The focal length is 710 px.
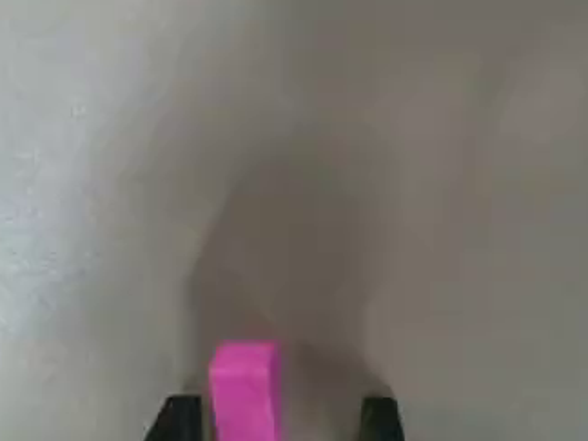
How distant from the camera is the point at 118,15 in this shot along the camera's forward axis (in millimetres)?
144

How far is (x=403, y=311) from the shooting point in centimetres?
15.1

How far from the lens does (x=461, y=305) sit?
15.0cm

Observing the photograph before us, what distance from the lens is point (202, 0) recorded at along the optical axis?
14.2cm

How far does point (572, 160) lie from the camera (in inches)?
5.53

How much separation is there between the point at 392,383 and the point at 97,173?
0.079 m

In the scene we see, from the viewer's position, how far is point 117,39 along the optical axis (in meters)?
0.145

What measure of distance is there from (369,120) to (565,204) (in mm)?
44

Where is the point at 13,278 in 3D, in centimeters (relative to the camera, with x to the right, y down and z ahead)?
(-6.3, 1.3, 16.0)

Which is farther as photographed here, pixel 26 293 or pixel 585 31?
pixel 26 293

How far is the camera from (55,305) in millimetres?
160

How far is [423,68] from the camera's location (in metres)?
0.140

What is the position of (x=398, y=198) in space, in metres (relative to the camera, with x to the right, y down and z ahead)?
(0.022, -0.005, 0.146)

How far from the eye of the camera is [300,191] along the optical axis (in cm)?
14.8

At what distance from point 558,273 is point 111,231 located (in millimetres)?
96

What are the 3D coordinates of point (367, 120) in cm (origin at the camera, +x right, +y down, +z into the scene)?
(1.5, -2.0, 14.3)

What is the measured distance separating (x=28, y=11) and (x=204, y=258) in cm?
6.3

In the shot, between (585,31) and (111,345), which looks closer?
(585,31)

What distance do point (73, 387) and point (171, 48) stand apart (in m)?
0.080
